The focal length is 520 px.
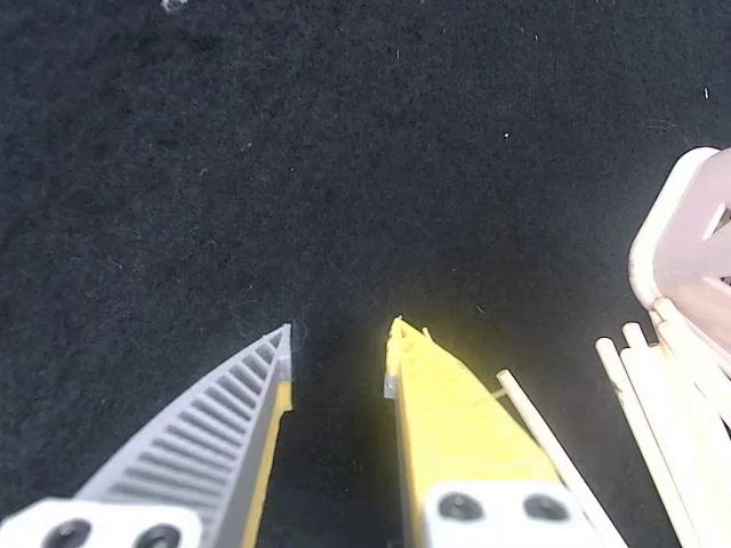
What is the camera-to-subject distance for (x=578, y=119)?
0.186 meters

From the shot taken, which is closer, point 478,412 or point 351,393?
point 478,412

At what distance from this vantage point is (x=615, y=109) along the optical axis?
19.1cm

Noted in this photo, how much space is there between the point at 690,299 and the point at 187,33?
0.177 meters

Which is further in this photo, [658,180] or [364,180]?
[658,180]

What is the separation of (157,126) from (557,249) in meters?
0.133

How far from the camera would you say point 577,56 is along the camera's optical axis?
189mm

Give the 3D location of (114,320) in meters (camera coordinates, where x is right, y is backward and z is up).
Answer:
(-0.063, -0.138, -0.014)

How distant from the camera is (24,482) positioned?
0.128 m

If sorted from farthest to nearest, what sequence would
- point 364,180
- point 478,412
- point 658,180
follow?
point 658,180, point 364,180, point 478,412

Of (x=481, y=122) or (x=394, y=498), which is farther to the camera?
(x=481, y=122)

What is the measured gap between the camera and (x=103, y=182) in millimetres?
141

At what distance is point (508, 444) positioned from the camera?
0.297 ft

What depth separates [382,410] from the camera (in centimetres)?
15.4

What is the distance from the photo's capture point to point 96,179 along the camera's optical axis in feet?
0.461

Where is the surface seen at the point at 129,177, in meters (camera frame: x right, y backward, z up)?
(-0.061, -0.143, 0.024)

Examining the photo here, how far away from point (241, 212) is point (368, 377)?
0.061 metres

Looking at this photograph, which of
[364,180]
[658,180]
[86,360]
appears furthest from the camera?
[658,180]

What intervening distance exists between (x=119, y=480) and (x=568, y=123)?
0.174m

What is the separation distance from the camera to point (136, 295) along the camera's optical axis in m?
0.140

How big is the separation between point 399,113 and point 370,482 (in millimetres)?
113

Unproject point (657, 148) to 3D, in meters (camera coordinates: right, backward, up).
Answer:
(0.113, -0.193, 0.044)

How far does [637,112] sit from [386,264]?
11.6 cm
